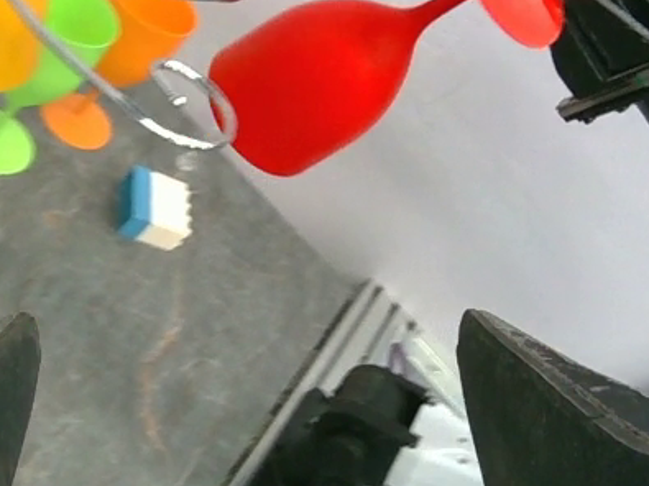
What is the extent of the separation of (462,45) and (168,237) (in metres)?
0.346

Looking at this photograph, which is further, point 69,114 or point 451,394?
point 451,394

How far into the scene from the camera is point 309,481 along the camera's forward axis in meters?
0.580

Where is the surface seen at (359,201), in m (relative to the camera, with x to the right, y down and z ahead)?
(0.037, -0.049, 0.839)

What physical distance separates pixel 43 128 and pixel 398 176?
1.254 ft

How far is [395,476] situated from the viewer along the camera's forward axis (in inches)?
21.17

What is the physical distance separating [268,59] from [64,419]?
32.0 centimetres

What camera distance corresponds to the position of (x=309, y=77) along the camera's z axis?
0.354 meters

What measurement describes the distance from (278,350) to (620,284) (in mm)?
365

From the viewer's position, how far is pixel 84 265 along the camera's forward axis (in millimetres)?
604

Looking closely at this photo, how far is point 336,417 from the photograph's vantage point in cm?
53.8

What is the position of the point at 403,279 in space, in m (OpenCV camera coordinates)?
(0.091, 0.044, 0.867)

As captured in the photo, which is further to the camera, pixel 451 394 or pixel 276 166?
pixel 451 394

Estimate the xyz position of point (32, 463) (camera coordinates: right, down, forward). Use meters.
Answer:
(-0.207, 0.156, 0.483)

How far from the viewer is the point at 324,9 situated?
0.357 metres

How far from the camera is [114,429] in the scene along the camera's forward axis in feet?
1.775

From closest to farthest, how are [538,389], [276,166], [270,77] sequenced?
[538,389], [270,77], [276,166]

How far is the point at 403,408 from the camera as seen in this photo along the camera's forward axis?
55.6 cm

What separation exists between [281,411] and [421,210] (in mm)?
286

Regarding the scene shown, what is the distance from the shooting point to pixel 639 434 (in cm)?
8.8

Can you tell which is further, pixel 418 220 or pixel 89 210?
pixel 418 220

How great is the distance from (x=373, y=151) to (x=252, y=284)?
0.207 m

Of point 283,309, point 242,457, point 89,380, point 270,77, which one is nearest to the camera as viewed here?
point 270,77
